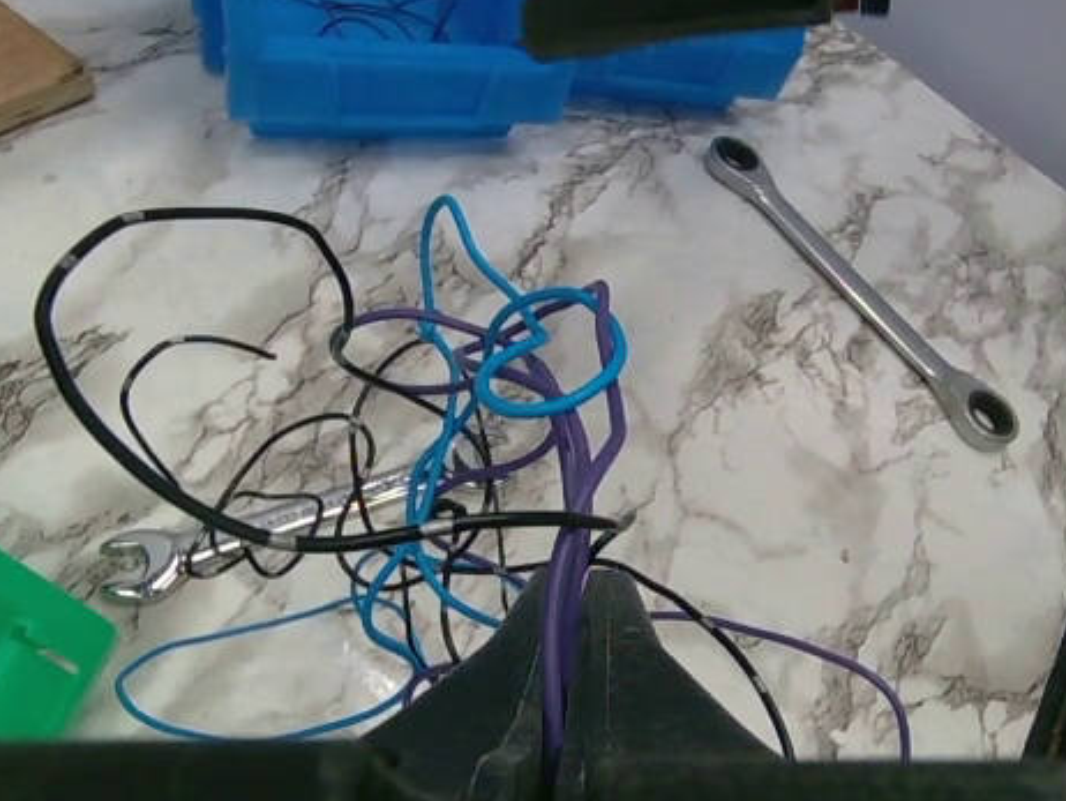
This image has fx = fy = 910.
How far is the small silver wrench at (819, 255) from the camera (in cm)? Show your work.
Actual span ≈ 22.7 cm
Opposite edges: (710, 146), (1005, 441)
Span in pixels = √((1005 − 710)² + (441 − 146)²) = 417 px
Distance from the camera = focal length × actual span ÷ span in pixels = 910 × 22.7 ÷ 417 = 49.5 cm
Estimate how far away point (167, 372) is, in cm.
33.0
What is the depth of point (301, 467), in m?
0.330
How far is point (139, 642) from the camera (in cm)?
28.0
